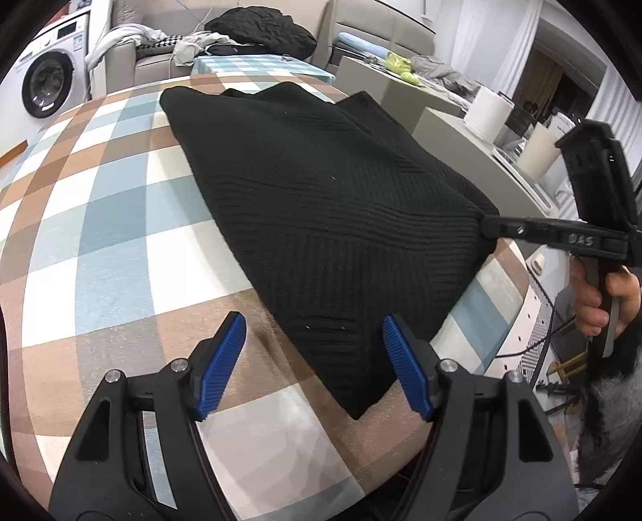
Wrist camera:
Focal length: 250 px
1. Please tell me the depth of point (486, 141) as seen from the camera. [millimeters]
Point (486, 141) appears at a camera distance of 485 mm.
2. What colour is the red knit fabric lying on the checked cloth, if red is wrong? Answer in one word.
Black
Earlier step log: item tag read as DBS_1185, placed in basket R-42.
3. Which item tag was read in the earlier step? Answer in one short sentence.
The item tag was DBS_1185.
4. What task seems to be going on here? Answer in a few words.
Folding a piece of clothing
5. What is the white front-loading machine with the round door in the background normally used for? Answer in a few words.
Washing clothes
